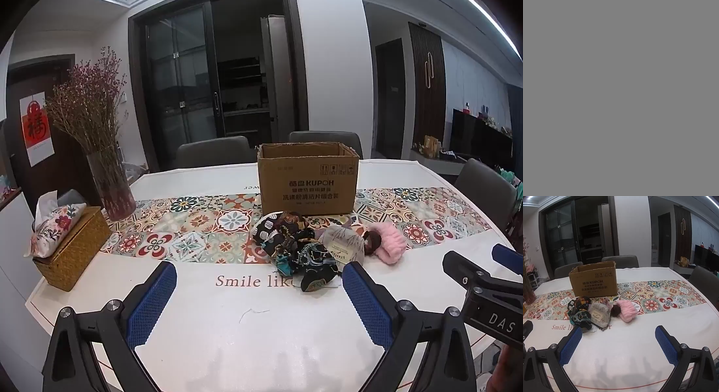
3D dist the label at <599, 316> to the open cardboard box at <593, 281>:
0.183m
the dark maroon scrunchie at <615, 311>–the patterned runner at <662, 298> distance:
0.256m
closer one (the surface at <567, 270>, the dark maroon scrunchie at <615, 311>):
The dark maroon scrunchie at <615, 311>
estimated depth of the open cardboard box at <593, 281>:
0.427m
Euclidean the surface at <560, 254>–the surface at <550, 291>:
1.354m
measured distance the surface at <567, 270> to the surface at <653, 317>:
0.922m
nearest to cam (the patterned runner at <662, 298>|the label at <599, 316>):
The label
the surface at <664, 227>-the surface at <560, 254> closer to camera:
The surface at <560, 254>
